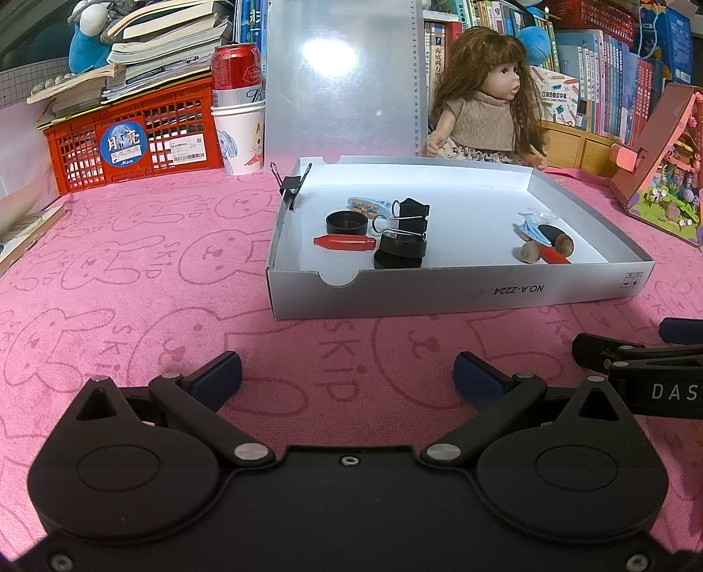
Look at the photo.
**Question:** please estimate depth for the paper cup seen at [237, 110]
Roughly is fine. Spell it out.
**Answer:** Thirty-five centimetres.

**Question:** depth from camera for point [433, 344]
Roughly is fine. Spell it out.
**Answer:** Seventeen centimetres.

**Question:** Compute the depth of the shallow grey box seen at [440, 291] in camera coordinates. Roughly is fine. Spell it out.
**Answer:** Eighteen centimetres.

**Question:** what depth is the red crate seen at [132, 137] at
Roughly is fine. Spell it out.
**Answer:** Forty-one centimetres.

**Question:** How much distance separates the camera from point [459, 335]? Roughly is fine. Spell it out.
**Answer:** Seventeen centimetres.

**Question:** Which has the lower depth value, point [475, 386] or point [393, 54]?
**Answer:** Point [475, 386].

